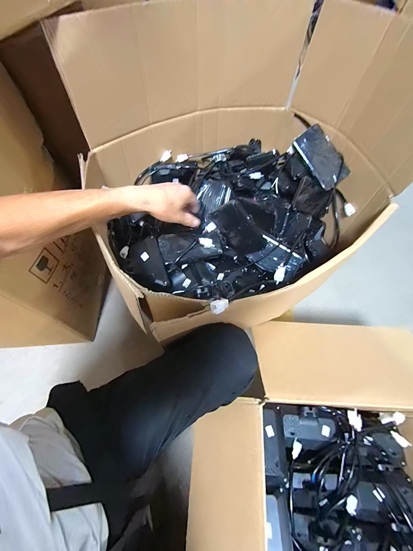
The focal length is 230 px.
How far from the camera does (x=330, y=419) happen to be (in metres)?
0.59

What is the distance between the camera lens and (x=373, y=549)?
19.40 inches

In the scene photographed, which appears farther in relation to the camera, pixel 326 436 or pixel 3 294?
pixel 326 436

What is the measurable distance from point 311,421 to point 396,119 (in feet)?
2.39

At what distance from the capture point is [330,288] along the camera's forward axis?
3.178 feet

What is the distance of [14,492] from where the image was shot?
0.844 ft

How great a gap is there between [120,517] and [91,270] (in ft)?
2.04

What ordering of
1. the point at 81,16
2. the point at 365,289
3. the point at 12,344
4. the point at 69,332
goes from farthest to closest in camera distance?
the point at 365,289 → the point at 69,332 → the point at 12,344 → the point at 81,16

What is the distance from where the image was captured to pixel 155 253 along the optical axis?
58.2 cm

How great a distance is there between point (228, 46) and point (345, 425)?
3.186ft

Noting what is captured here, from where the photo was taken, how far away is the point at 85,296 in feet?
2.38

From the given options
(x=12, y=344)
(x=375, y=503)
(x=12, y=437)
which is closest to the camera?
(x=12, y=437)

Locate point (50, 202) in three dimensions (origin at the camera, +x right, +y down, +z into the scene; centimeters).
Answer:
(-22.2, -10.4, 32.6)

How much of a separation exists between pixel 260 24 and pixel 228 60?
94mm

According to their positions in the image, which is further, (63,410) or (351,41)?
(351,41)

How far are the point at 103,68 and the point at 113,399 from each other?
2.188 ft

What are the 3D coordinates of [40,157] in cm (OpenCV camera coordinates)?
(-42.3, -30.0, 58.3)

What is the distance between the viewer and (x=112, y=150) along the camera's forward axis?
59.1cm

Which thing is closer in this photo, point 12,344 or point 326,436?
point 326,436

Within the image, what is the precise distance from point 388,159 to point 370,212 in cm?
11.6

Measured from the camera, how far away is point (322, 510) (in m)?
0.51

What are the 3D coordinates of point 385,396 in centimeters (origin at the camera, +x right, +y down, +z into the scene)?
(33.2, 22.4, 42.5)

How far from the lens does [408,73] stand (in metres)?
0.46
